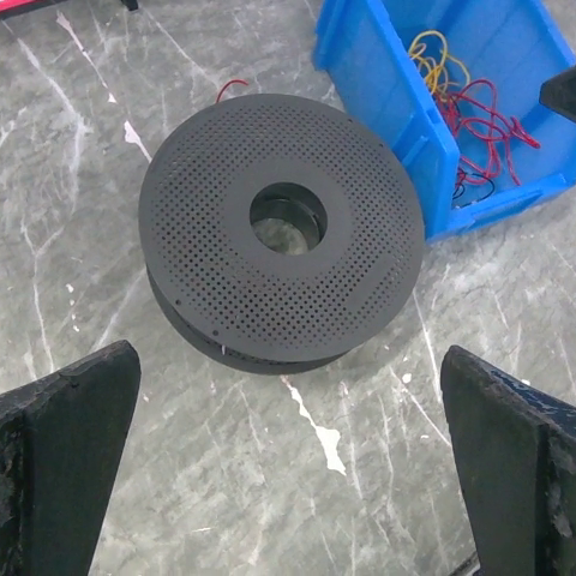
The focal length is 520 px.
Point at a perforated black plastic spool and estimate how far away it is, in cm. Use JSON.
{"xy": [280, 309], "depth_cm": 33.8}
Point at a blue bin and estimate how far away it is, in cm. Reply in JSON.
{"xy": [503, 35], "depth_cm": 44.6}
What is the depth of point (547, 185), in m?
0.432
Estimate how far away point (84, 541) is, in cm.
11.4
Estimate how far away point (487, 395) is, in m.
0.109
